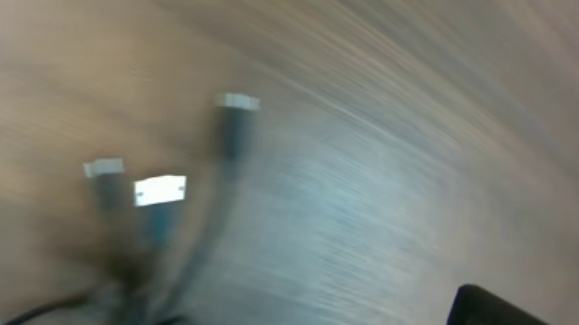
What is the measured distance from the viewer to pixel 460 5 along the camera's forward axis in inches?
10.87

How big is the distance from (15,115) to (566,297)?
442 millimetres

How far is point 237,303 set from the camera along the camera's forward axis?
0.264 meters

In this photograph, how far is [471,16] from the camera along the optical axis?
0.283 metres

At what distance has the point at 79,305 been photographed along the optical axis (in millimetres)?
218

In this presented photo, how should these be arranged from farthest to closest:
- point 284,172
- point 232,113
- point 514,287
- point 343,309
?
point 514,287 → point 343,309 → point 284,172 → point 232,113

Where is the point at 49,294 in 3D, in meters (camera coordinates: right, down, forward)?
(-0.109, 0.061, 0.209)

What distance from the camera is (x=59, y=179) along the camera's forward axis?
0.195 meters

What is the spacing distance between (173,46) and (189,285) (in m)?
0.122

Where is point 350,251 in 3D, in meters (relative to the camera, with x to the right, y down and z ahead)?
(0.035, 0.053, 0.294)

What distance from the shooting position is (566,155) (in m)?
0.371

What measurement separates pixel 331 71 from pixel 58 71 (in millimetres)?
132

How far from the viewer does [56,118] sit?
187 mm

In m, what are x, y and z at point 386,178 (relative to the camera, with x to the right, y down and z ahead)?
(0.055, 0.009, 0.289)

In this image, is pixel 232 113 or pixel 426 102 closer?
pixel 232 113

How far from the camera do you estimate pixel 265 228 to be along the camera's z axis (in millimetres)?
257

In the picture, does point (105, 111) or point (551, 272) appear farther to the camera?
point (551, 272)

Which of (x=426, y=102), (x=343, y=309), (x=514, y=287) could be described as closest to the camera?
(x=426, y=102)

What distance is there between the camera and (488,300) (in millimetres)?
91

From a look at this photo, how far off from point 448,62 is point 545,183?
143 millimetres

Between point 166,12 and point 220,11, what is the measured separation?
0.99 inches

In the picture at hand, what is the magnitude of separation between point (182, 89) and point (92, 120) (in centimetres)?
4.2

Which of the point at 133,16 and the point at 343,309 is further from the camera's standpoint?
the point at 343,309
